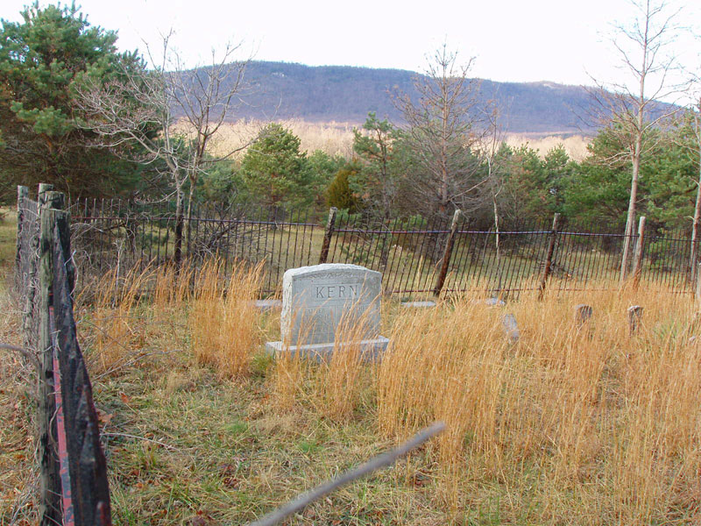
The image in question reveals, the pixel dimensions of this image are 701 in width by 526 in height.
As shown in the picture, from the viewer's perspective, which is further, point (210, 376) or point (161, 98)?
point (161, 98)

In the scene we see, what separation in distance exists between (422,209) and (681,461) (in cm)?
1357

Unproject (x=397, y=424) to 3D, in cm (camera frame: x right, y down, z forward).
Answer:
(35, 119, 393)

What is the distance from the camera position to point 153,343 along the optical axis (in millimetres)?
5539

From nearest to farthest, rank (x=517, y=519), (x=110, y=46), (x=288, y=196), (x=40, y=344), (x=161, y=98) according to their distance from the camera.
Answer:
(x=40, y=344) < (x=517, y=519) < (x=161, y=98) < (x=110, y=46) < (x=288, y=196)

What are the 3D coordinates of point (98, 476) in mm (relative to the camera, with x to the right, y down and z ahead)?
(-364, 309, 771)

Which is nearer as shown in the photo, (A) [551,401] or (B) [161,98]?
(A) [551,401]

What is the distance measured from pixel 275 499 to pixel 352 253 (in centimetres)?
969

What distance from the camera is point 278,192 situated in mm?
19422

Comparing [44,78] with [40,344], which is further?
[44,78]

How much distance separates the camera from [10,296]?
5.96 metres

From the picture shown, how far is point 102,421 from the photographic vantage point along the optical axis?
366 centimetres

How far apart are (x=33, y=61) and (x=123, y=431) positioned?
8873mm

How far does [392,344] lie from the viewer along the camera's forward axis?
430 centimetres

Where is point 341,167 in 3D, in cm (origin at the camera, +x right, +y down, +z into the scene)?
(-39, -411, 2280)

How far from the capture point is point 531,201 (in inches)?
755

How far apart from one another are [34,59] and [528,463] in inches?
417

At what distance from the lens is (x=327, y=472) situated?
3.40 m

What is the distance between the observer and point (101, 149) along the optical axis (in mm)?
10094

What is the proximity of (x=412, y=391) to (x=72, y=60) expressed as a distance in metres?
9.91

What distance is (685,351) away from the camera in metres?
4.48

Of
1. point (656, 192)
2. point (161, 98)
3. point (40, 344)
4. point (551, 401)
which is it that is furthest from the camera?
point (656, 192)

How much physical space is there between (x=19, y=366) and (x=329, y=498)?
8.08 feet
